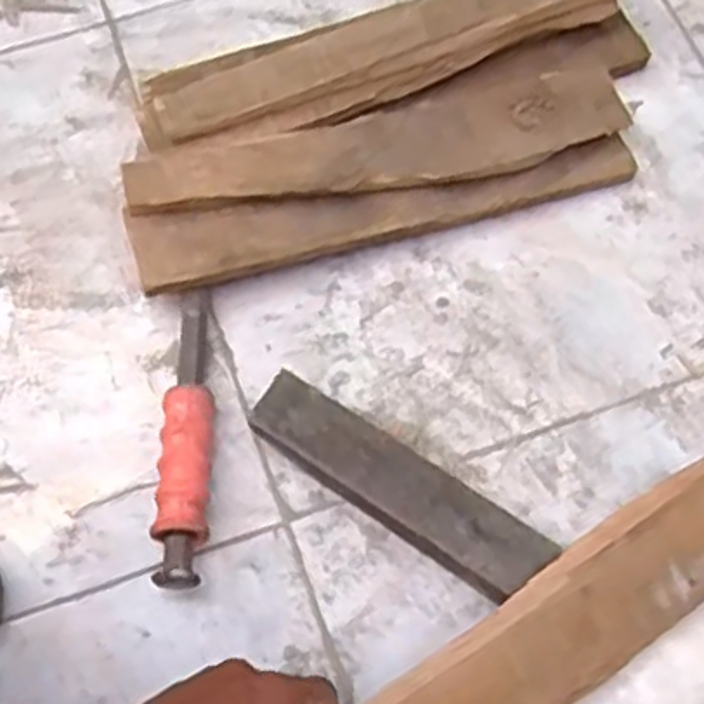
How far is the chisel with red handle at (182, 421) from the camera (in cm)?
61.0
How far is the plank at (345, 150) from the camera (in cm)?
66.3
